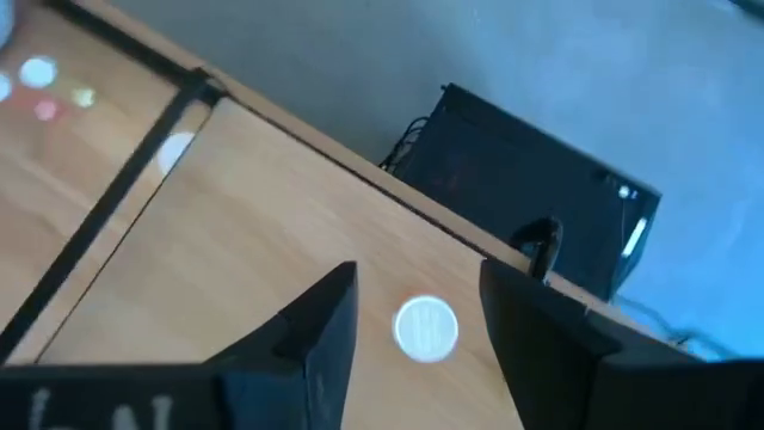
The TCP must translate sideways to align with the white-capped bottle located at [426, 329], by 14 mm to the right.
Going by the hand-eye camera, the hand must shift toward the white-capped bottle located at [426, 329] down.
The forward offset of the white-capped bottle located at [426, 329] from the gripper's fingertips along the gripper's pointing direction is 84 mm.
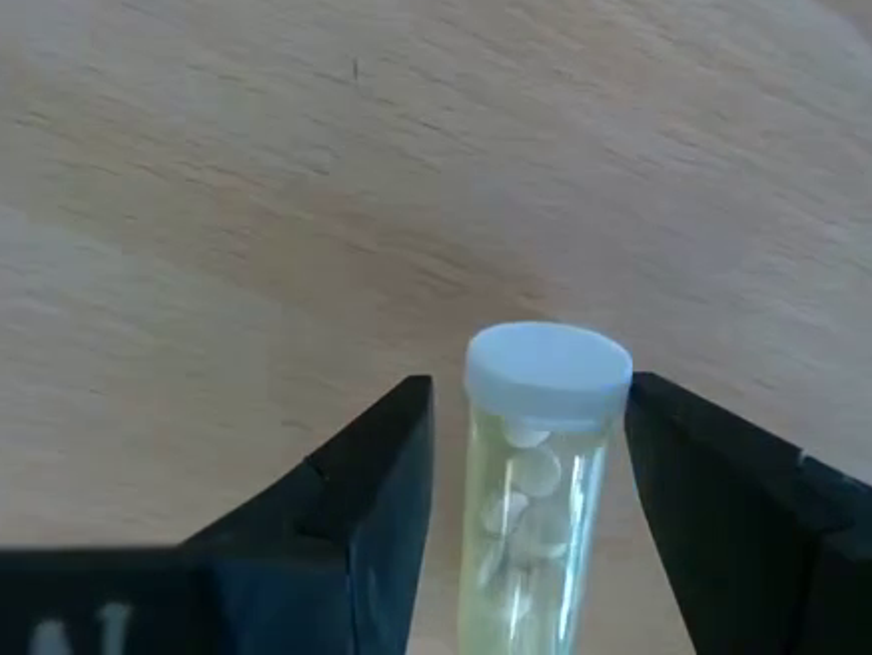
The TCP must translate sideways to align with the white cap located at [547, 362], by 2 mm to the right.
